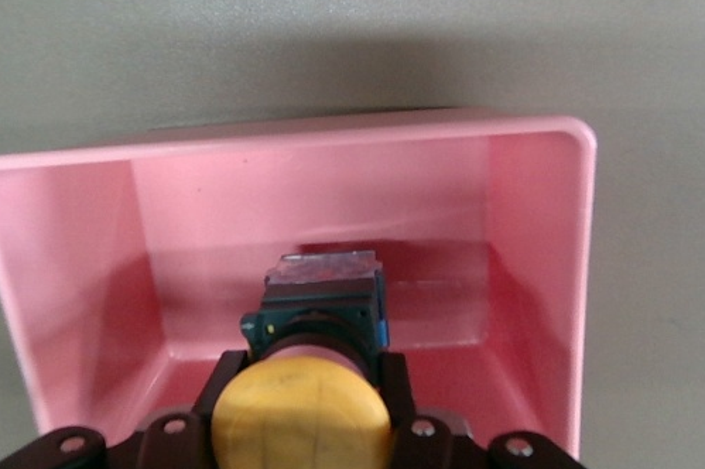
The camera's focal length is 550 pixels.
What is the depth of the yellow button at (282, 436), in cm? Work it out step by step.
True span ≈ 3.8 cm
Opposite edges: (212, 436), (390, 436)
Span in the image = 390 − 212 = 178 px
Depth = focal length × true span / span in the image = 550 × 3.8 / 178 = 11.7 cm
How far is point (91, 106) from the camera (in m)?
0.19
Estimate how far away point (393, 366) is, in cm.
14.6
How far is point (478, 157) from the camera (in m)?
0.19
